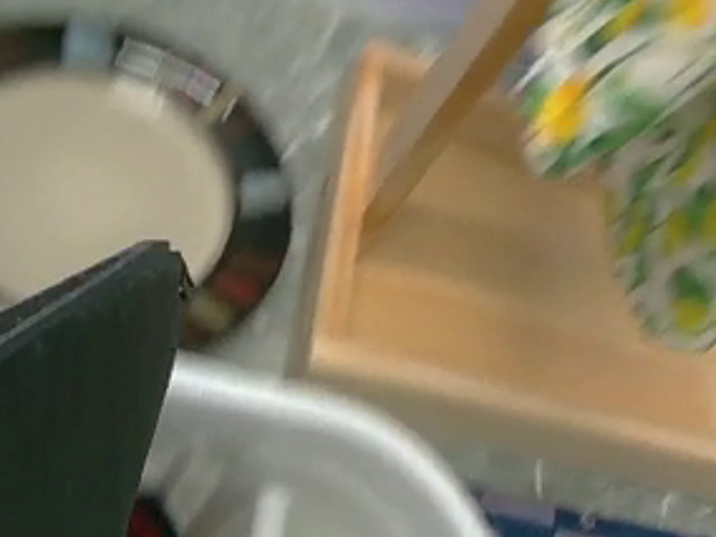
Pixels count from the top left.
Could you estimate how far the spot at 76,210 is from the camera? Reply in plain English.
Measured from the camera, the spot at 76,210 is 55.7 centimetres away.
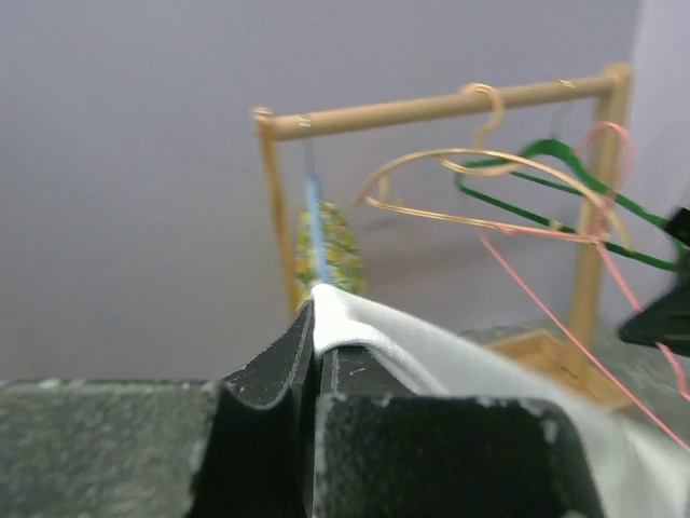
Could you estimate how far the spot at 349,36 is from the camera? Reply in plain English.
Measured from the camera, the spot at 349,36 is 66.7 centimetres away.
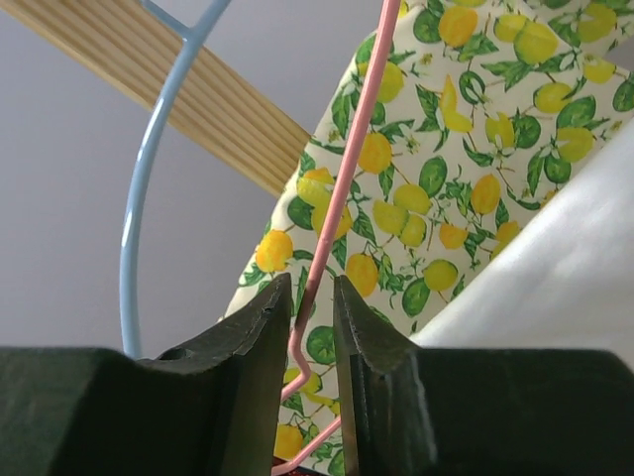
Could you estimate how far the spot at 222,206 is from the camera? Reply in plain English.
Measured from the camera, the spot at 222,206 is 66.4 centimetres away.
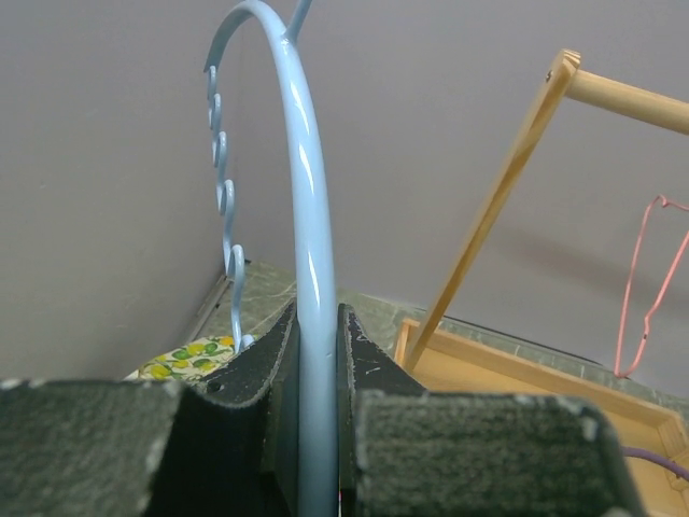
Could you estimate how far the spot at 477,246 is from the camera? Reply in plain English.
Measured from the camera, the spot at 477,246 is 55.5 centimetres away.
